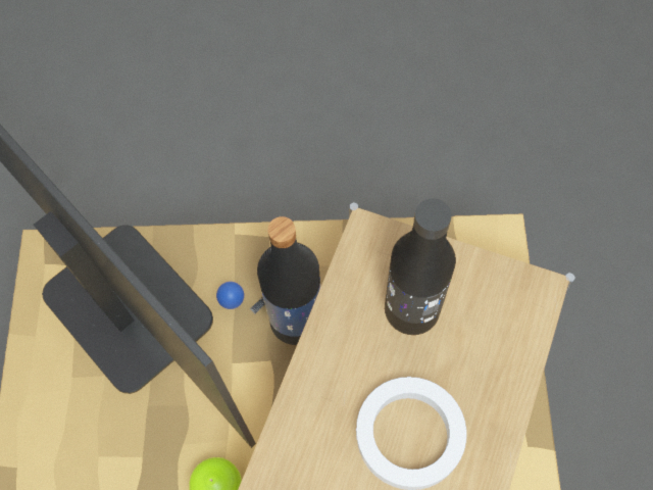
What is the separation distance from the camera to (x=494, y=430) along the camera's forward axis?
2.748 feet

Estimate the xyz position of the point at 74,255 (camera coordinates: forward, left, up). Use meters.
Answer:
(0.923, 0.287, -0.012)

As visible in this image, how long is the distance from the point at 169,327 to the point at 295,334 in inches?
17.30

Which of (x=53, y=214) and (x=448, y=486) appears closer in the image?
(x=448, y=486)

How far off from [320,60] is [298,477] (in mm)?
1489

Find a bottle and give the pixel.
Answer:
[420, 271]

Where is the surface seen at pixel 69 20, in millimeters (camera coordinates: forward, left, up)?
(2202, 698, 610)

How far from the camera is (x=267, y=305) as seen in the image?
1039 mm

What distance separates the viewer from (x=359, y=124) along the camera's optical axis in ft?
6.720

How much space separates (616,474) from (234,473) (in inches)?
38.85

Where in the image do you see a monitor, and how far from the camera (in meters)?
(64,296), 1.173 meters

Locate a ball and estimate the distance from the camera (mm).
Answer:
[230,295], 1138 mm

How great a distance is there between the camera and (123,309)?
3.636ft

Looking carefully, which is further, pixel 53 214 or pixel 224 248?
pixel 224 248

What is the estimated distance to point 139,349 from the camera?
1.138 m

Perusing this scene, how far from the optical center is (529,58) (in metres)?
2.117

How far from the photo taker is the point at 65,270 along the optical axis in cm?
119.0

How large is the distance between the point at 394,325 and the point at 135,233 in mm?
502

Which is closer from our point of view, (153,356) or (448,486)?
(448,486)

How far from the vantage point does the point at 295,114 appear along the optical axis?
6.770 feet
